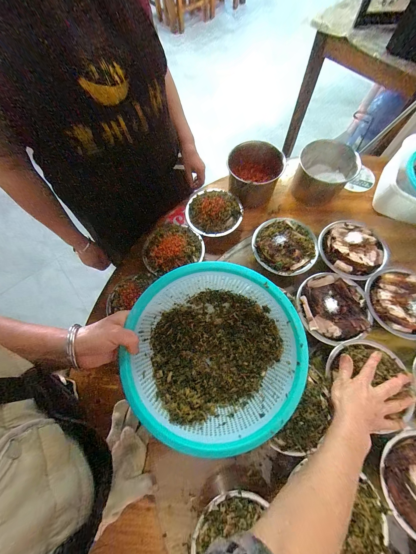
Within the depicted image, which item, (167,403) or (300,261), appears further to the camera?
(300,261)

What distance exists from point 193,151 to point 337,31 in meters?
1.13

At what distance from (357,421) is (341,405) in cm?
2.8

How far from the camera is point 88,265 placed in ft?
2.23

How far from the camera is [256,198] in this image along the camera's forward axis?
2.081 ft

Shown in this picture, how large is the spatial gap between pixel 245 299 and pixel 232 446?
22.6 centimetres

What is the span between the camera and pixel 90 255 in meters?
0.67

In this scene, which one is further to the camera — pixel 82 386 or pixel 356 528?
pixel 82 386

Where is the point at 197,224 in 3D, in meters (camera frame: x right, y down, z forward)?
(-0.029, -0.140, 0.576)

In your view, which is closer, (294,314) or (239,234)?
(294,314)

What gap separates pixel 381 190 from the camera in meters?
0.61

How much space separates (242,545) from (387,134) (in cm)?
150.2

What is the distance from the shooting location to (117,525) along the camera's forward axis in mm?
402

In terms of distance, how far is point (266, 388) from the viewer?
1.215 feet

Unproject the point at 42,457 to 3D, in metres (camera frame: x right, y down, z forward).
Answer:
(-0.142, 0.155, 0.185)

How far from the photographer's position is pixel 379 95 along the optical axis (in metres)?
1.41

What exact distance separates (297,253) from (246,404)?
13.51 inches

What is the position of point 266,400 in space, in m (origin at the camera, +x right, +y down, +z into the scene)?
(0.096, 0.202, 0.352)

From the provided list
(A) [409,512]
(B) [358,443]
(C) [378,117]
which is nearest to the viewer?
(B) [358,443]

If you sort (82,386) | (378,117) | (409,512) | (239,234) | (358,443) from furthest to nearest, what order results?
(378,117) > (239,234) > (82,386) > (409,512) > (358,443)

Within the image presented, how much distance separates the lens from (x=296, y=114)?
1450 mm

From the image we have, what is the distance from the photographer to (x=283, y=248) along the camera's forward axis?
51.8 centimetres

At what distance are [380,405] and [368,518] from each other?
0.533ft
